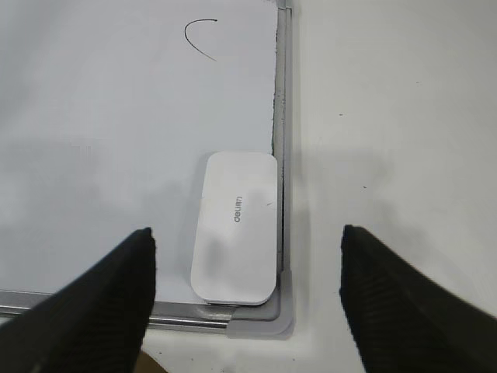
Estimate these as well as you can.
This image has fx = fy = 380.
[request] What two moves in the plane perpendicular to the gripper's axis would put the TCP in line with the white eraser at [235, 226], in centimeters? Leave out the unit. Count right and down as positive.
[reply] (-0.6, 8.5)
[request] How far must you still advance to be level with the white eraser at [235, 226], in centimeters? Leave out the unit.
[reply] 14.8
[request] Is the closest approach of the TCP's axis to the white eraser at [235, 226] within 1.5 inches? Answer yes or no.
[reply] no
